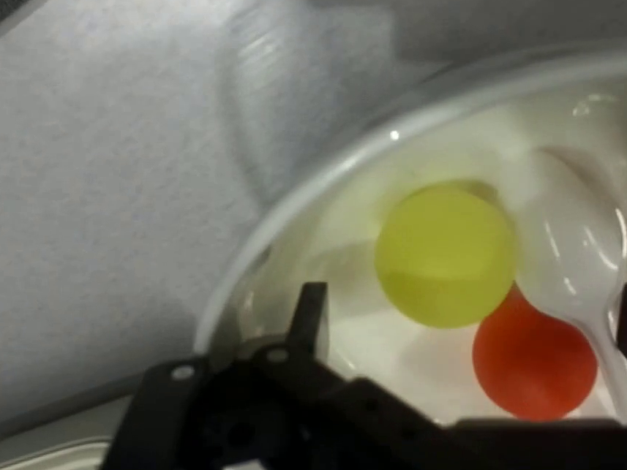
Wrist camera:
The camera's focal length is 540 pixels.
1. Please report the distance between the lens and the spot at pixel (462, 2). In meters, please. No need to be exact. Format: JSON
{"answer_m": 0.14}
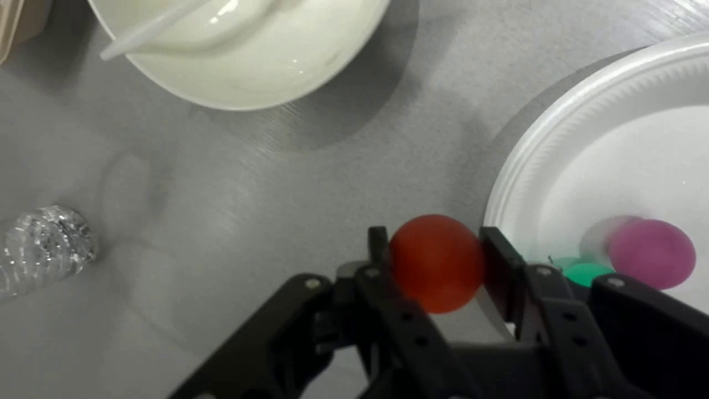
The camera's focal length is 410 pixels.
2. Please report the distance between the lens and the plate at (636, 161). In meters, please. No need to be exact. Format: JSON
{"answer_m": 0.23}
